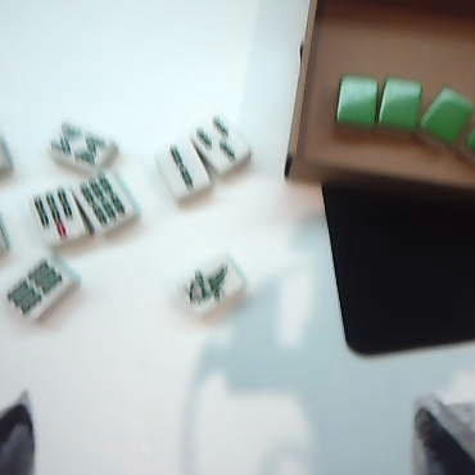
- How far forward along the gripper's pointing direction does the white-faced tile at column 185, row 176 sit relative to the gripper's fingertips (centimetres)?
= 34.9
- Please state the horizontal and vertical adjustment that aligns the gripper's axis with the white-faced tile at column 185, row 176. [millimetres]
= left 68 / down 132
